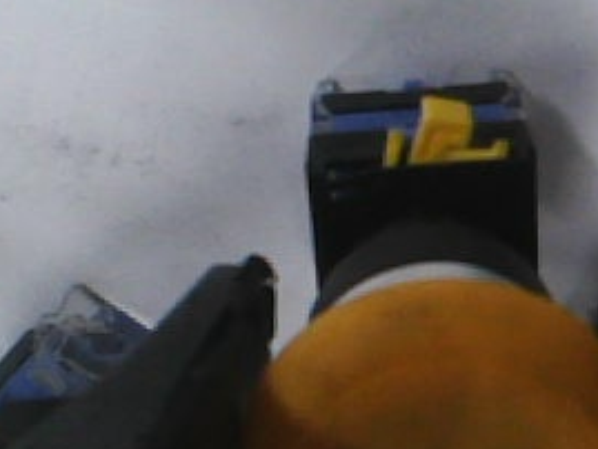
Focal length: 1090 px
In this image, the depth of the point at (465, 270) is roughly 12 cm.
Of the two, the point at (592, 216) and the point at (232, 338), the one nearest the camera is the point at (232, 338).
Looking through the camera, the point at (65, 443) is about 9 cm away.
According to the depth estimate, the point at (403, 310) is 10 cm from the camera.
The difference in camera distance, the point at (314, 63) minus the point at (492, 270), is 4 cm.
